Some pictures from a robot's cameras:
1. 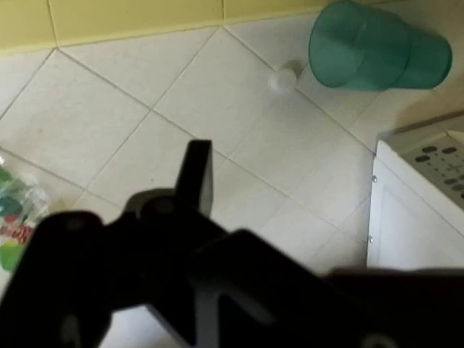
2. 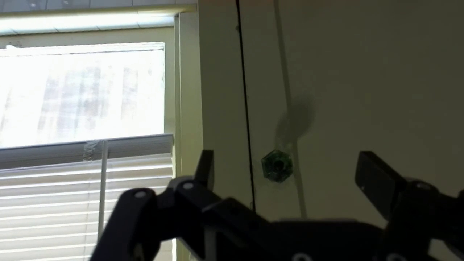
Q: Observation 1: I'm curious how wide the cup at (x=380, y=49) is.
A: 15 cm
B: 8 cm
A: B
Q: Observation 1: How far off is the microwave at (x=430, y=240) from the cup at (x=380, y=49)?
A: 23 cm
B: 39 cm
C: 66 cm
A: A
